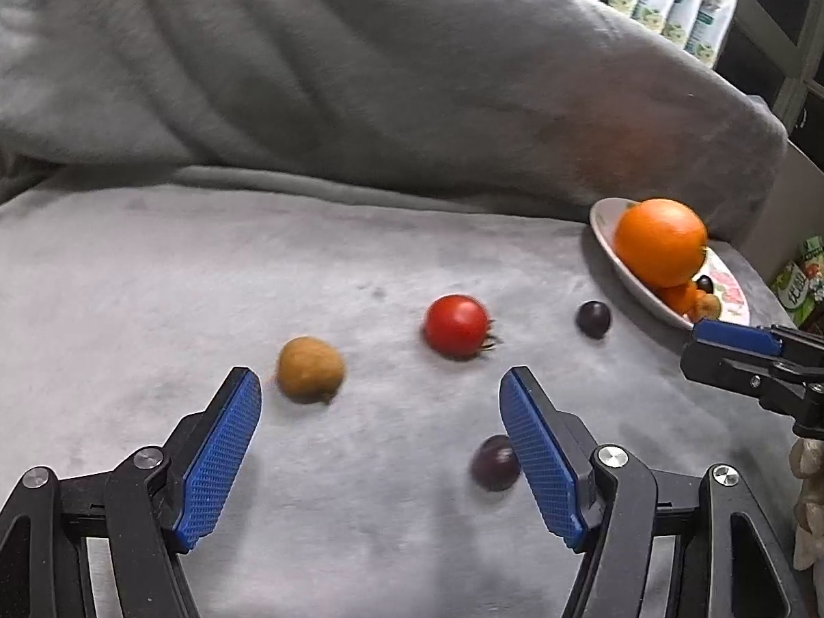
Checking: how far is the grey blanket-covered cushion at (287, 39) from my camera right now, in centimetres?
22.5
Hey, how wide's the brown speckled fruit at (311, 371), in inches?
1.1
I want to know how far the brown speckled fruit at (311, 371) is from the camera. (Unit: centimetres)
17.1
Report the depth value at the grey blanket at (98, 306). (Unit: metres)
0.184
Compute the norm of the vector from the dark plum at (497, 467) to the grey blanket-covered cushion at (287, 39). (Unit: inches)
10.0
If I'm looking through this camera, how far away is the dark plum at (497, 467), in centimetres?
15.7
